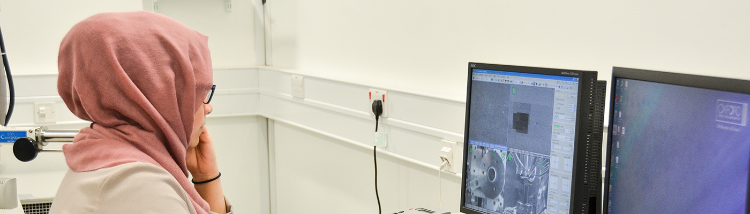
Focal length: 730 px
viewer distance to the metal arm (metres)	2.60
